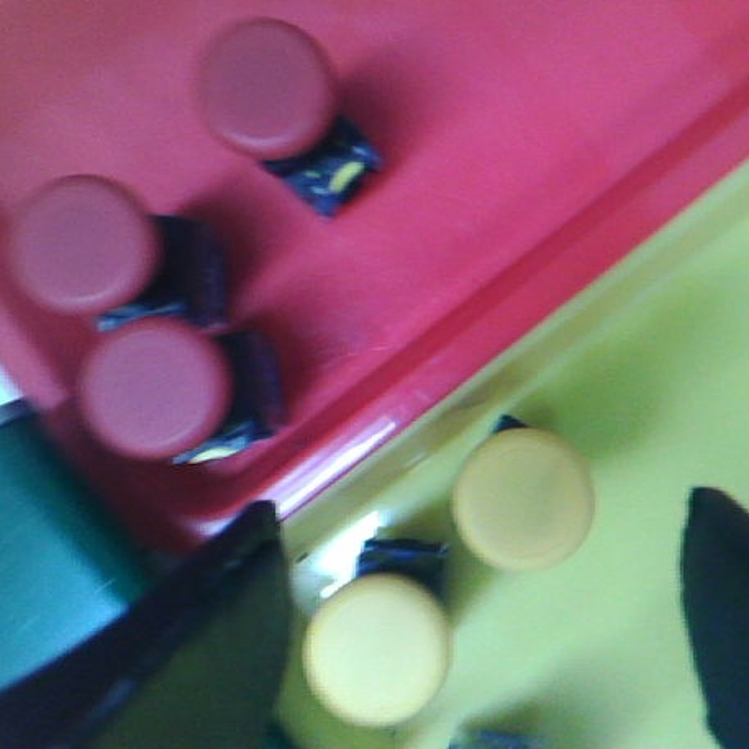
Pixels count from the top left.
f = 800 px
**Question:** Tapping the red tray at (548, 108) on its left edge sends it which way, toward the centre or away from the centre of the image?
**Answer:** Away from the centre

**Question:** Starting at the middle of the photo, does the path to the yellow button at (523, 495) head towards or away from the left border?
**Answer:** Away from

**Question:** If you faced the camera, which of your ears, right or left, would be nearer to the yellow button at (523, 495)?
**Answer:** Left

